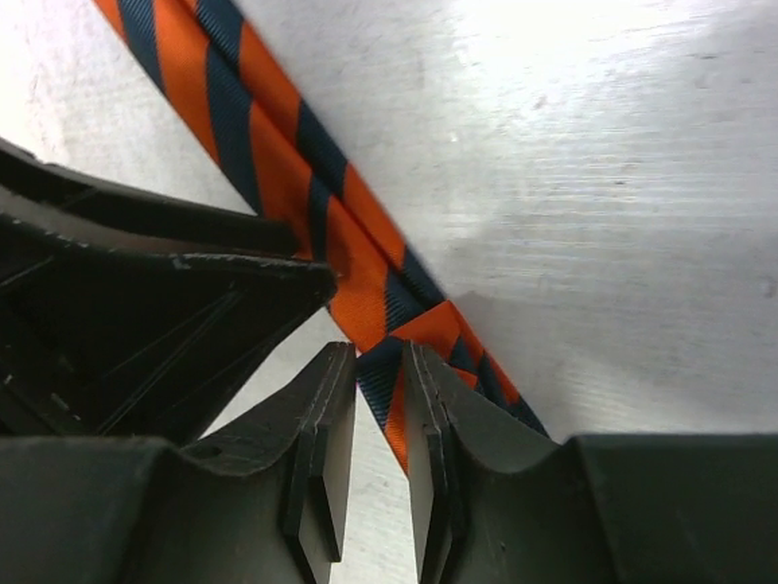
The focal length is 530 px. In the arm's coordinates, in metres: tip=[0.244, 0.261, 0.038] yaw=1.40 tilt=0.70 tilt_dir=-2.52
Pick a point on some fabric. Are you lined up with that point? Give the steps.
Fabric: at (168, 7)
Where the gripper would land if lowered vertically: (388, 332)
Offset right in the picture: about -0.098 m
Offset up in the picture: about 0.091 m
Picture right, in the arm's axes = (cos(yaw), sin(yaw)) = (cos(1.40), sin(1.40)) = (0.170, 0.985)
Picture up, in the arm's axes = (-sin(yaw), cos(yaw)) = (-0.985, 0.170)
Move = offset right * picture right + offset up * picture up = -0.098 * (0.170, 0.985) + 0.091 * (-0.985, 0.170) = (-0.106, -0.081) m
Goal = tip + move = (0.244, 0.261) + (-0.106, -0.081) = (0.138, 0.180) m
Length of the move = sqrt((-0.106)^2 + (-0.081)^2) = 0.133 m
Lined up (within 0.02 m)? 0.133 >= 0.02, so no
